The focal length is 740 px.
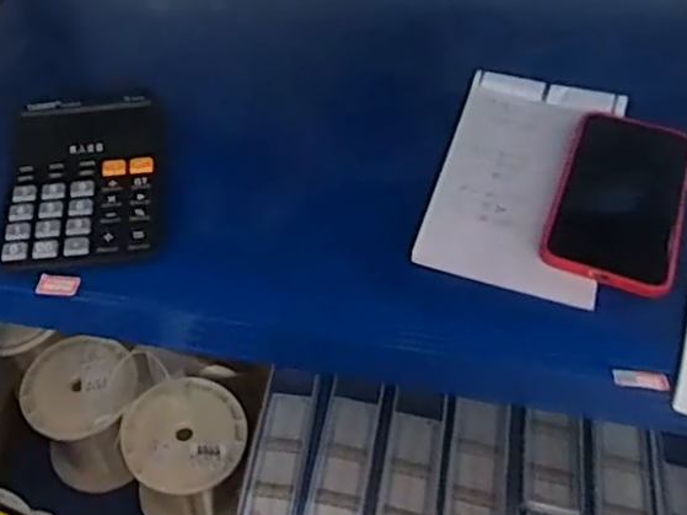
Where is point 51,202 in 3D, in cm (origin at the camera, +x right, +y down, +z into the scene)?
(-21.7, -4.1, 52.6)

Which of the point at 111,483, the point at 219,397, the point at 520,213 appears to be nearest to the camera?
the point at 520,213

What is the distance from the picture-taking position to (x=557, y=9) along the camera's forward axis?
776mm

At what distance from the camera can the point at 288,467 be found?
770mm

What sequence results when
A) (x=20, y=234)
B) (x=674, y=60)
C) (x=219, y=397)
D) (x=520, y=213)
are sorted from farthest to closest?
1. (x=219, y=397)
2. (x=674, y=60)
3. (x=520, y=213)
4. (x=20, y=234)

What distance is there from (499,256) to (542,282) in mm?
32

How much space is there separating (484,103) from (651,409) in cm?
27.5

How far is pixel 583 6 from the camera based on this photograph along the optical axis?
30.65 inches

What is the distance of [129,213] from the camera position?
0.53 metres

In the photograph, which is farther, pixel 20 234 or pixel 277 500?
pixel 277 500

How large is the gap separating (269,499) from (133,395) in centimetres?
20.7

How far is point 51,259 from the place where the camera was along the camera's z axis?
0.50m

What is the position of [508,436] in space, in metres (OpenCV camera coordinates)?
(0.161, 0.180, 0.796)

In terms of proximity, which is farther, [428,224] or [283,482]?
[283,482]

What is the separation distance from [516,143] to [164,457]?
48.7 centimetres

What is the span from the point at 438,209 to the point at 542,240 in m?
0.07

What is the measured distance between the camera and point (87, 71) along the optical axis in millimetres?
703

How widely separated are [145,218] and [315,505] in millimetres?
367

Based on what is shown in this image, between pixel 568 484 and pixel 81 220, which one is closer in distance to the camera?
pixel 81 220

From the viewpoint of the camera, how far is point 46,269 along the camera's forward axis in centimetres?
50.0

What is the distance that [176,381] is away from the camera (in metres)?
0.85

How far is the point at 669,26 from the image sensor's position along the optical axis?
28.79 inches

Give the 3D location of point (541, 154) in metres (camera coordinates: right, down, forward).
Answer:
(0.147, -0.079, 0.596)
